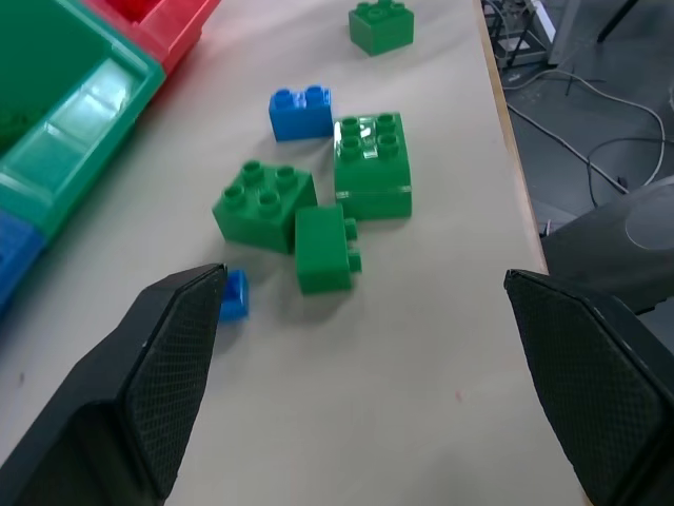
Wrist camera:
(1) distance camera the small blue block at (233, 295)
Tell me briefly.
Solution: The depth of the small blue block at (233, 295) is 151 mm.
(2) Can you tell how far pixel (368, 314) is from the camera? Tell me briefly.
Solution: Pixel (368, 314) is at a depth of 151 mm.
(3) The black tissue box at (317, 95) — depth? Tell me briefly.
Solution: I can't find the black tissue box in this picture.
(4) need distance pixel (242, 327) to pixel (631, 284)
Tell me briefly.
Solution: Pixel (631, 284) lies at a distance from pixel (242, 327) of about 330 mm.
